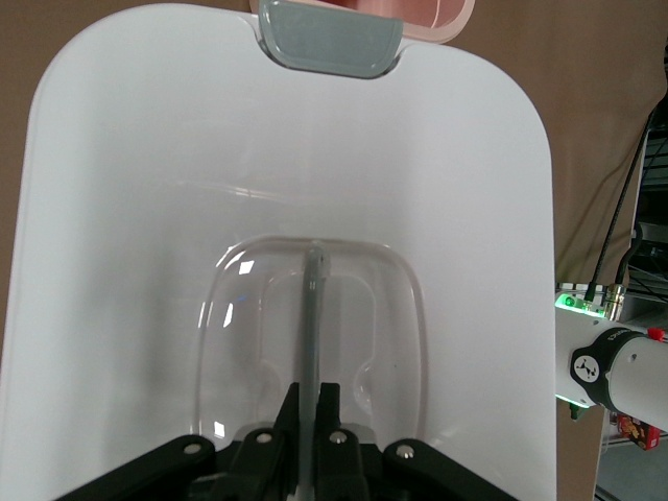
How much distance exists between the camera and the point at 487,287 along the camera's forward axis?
0.628 ft

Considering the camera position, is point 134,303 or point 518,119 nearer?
point 134,303

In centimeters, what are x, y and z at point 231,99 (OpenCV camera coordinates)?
(-4.6, -6.7, 17.3)

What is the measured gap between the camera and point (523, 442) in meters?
0.181

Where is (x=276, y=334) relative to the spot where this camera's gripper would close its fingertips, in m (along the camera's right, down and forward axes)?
(-0.017, -0.026, 0.019)

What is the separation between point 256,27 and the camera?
169 mm

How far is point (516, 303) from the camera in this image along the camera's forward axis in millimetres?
190

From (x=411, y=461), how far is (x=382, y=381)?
0.086 meters

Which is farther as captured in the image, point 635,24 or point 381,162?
point 635,24

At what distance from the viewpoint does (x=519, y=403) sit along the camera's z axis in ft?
0.604

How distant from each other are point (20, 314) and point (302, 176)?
120mm

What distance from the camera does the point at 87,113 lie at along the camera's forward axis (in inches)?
6.03

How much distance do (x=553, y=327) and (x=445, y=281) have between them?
0.053 metres

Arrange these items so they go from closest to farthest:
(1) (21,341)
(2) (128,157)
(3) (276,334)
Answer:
1. (1) (21,341)
2. (2) (128,157)
3. (3) (276,334)

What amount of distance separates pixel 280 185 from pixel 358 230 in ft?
0.139

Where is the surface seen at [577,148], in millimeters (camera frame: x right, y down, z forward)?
(409, -181, 682)

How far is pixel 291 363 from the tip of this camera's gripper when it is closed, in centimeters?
2.5

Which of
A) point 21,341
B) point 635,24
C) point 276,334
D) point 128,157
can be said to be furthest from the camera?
point 635,24

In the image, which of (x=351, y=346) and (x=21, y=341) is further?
(x=351, y=346)

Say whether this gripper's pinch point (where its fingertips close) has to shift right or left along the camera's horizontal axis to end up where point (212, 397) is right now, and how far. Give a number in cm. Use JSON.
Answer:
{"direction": "left", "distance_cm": 4.4}

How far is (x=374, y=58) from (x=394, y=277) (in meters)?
0.100

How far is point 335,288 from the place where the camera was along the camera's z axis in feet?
0.624

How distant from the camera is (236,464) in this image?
9.9cm

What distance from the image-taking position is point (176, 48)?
0.532ft

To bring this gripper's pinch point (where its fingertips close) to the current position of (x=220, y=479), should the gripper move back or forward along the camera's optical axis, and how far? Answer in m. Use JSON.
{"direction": "back", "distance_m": 0.073}

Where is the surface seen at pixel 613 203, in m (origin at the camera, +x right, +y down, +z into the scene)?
(0.501, -0.095, 0.728)

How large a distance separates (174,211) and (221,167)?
0.028 meters
